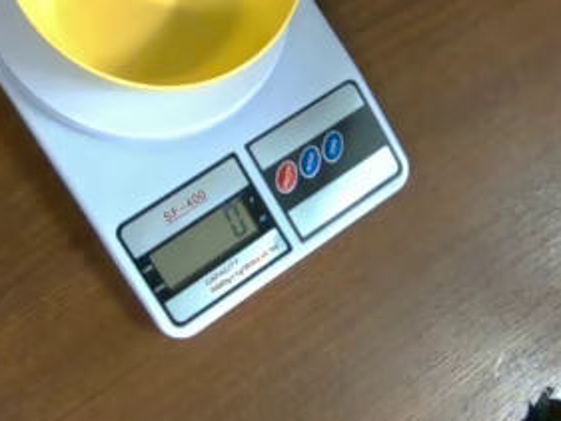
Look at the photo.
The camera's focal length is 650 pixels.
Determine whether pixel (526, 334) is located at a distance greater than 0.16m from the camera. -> yep
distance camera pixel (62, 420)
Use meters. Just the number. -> 0.296
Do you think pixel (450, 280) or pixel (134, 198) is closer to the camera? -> pixel (134, 198)
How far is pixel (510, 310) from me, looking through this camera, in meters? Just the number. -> 0.370
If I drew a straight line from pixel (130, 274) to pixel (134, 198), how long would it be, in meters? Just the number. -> 0.035
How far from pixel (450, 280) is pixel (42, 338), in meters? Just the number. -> 0.214
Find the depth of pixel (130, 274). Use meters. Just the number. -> 0.292
